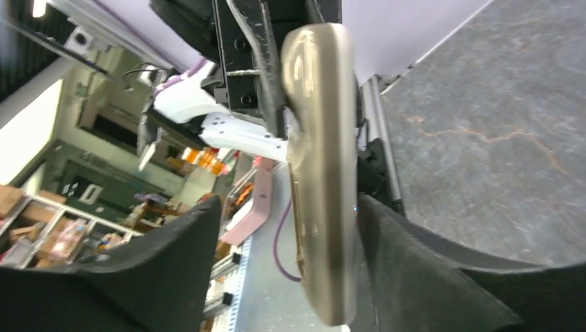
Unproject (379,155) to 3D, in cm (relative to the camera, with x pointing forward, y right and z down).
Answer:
(53.7, 15.9, -2.0)

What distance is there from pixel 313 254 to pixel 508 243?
11.14 inches

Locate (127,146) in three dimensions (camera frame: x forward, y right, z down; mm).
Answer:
(4631, -2558, -314)

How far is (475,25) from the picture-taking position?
50.2 centimetres

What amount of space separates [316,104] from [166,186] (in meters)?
5.19

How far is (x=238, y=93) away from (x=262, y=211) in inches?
25.29

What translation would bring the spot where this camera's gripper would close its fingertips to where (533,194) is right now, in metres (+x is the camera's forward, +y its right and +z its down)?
(0.161, 0.255, 0.012)

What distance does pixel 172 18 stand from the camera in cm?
24.3

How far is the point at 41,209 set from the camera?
11.124ft

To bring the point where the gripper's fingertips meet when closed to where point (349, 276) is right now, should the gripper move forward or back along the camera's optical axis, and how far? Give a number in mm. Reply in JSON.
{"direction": "back", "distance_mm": 24}

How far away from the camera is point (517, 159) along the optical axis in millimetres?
341

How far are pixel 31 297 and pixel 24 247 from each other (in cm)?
424.0

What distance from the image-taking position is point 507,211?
323mm

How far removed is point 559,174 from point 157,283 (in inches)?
14.94

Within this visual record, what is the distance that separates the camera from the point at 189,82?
38.8 centimetres

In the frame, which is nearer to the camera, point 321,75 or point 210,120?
point 321,75

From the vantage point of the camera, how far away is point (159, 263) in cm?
8.0

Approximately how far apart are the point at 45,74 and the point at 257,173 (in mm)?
4529

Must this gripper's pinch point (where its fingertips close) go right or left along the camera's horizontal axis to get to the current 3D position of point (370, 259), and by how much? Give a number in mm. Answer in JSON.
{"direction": "right", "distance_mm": 34}

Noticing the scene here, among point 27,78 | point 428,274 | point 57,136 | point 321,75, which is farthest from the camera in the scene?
point 57,136

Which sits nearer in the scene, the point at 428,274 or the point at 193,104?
the point at 428,274

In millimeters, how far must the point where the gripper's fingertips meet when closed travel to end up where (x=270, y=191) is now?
707

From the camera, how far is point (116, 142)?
4560 millimetres

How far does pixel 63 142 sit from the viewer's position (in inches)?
167.39

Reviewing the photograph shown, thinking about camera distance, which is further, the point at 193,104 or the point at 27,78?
the point at 27,78

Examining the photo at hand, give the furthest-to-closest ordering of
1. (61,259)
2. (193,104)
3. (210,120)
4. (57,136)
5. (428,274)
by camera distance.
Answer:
(57,136) > (61,259) > (210,120) > (193,104) > (428,274)

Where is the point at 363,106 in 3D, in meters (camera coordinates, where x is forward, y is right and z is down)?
(0.672, 0.163, -0.135)
